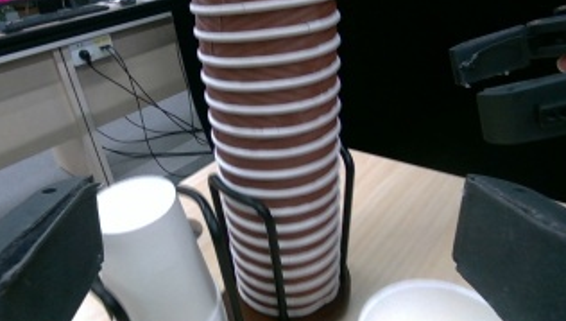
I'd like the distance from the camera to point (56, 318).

I'd say 7 centimeters.

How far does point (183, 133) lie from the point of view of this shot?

It's about 202 centimeters away.

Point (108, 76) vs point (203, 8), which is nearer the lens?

Looks like point (203, 8).

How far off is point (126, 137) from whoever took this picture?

Roughly 206 centimeters.

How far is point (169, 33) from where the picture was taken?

163 centimeters from the camera.

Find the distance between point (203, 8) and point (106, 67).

About 144 centimeters apart.

